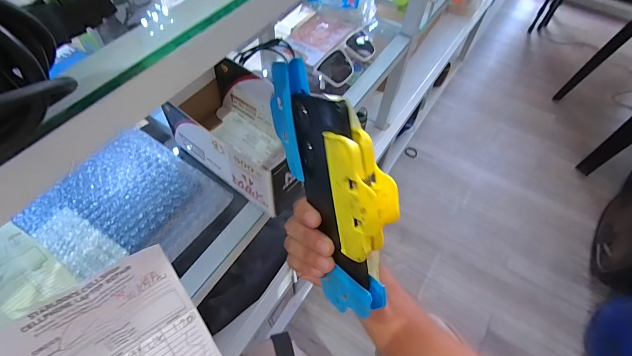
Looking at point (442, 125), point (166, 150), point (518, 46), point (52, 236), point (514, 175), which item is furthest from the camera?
point (518, 46)

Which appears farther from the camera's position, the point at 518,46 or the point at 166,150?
the point at 518,46

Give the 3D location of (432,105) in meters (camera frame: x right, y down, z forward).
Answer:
(0.423, -0.265, 1.220)

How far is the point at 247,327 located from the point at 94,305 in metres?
0.384

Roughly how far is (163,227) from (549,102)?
1.428m

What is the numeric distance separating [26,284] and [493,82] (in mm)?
1496

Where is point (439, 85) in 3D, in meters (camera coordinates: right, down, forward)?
(0.445, -0.334, 1.208)

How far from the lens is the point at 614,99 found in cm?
129.3

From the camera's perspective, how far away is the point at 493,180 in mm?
1084

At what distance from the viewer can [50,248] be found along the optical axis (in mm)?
347

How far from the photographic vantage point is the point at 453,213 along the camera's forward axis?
1030 mm

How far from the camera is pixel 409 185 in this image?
107.5cm

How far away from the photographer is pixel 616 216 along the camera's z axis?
938mm

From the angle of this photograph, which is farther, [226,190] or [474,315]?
[474,315]

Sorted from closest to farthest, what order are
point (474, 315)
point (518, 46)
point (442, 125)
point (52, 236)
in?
point (52, 236), point (474, 315), point (442, 125), point (518, 46)

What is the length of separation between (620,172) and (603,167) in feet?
0.163

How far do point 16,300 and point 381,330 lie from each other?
0.360m

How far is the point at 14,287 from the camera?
31.9 cm

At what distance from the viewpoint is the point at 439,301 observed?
2.917 feet

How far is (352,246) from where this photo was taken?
0.831ft

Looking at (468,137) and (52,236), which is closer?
(52,236)

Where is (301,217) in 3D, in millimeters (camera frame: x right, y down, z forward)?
(-13, 35, 300)

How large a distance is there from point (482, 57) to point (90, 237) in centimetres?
150.6
